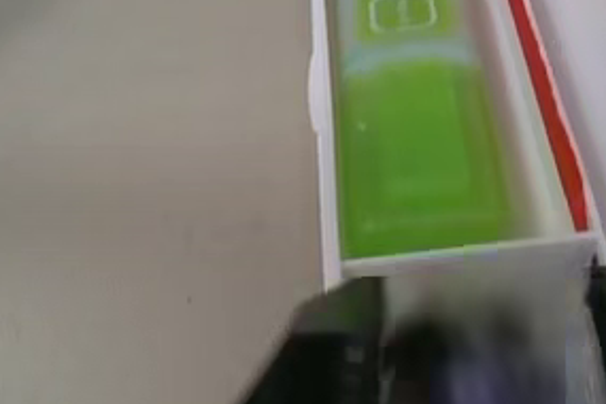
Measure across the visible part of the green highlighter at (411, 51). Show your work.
True span ≈ 2.2 cm
Edges: (339, 59), (474, 46)
Apparent span = √((474 - 339)² + (59 - 46)²) = 136 px
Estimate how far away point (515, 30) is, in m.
0.152
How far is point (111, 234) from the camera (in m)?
0.141
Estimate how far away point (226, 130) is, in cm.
15.5
